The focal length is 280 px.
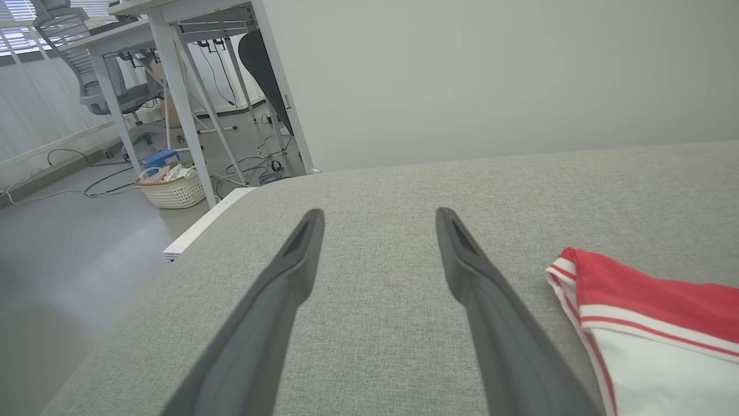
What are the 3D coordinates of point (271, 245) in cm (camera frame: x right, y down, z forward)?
(-12.4, 5.9, 35.1)

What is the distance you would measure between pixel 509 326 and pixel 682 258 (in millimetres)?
282

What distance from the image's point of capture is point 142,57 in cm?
209.1

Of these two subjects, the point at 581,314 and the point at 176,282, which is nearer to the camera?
the point at 581,314

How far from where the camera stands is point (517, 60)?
22.05 inches

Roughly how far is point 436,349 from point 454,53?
0.571m

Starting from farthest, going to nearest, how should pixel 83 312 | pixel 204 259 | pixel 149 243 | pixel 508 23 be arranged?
1. pixel 149 243
2. pixel 83 312
3. pixel 508 23
4. pixel 204 259

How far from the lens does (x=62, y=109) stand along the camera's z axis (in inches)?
91.53

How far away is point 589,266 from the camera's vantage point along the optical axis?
21.5 cm

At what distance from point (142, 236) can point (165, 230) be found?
131mm

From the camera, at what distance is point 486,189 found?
0.363 meters

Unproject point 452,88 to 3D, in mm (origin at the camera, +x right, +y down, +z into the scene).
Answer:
(182, -242, 621)

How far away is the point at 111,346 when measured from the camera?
0.270m

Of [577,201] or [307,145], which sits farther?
[307,145]

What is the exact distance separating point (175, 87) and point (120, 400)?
105.0 cm

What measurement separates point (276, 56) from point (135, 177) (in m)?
2.106

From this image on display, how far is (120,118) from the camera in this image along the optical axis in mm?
1486

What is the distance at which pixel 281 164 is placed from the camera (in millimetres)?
1587

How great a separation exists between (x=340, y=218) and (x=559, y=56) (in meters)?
0.537

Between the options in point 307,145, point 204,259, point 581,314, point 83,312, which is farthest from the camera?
point 83,312

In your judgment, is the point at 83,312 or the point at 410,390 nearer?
the point at 410,390

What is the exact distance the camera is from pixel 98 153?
264.0 cm

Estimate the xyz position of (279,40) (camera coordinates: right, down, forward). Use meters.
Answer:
(-0.212, -0.368, 0.651)
